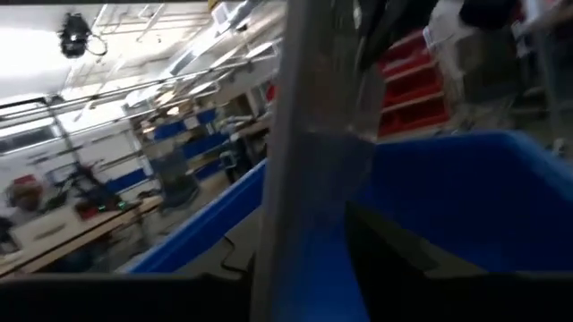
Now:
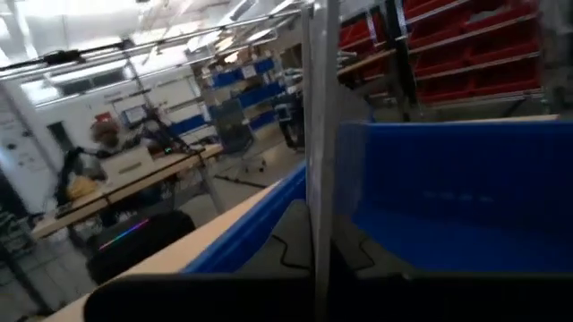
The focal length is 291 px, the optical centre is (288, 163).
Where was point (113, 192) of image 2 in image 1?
[27, 263]
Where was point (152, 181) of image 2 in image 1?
[79, 244]
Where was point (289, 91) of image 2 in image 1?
[233, 139]
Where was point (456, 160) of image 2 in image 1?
[372, 178]
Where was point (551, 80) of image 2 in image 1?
[458, 114]
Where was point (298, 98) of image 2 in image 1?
[241, 144]
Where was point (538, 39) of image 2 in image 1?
[441, 82]
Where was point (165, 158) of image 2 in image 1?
[95, 217]
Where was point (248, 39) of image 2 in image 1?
[189, 93]
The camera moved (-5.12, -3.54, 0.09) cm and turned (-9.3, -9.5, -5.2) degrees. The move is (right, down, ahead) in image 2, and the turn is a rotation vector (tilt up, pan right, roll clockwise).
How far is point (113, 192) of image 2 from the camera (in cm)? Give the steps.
In image 1: (27, 263)
Lens distortion: small
Without the rotation = (27, 263) rotated by (9.3, 9.5, 5.2) degrees = (105, 186)
Parallax in x = 105 − 113 = -8 px, too small to triangulate
Depth ≈ 180.9 cm
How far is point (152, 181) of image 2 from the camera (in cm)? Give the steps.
In image 1: (79, 244)
Lens distortion: small
Without the rotation = (79, 244) rotated by (9.3, 9.5, 5.2) degrees = (145, 175)
Parallax in x = 145 − 152 = -7 px, too small to triangulate
Depth ≈ 194.9 cm
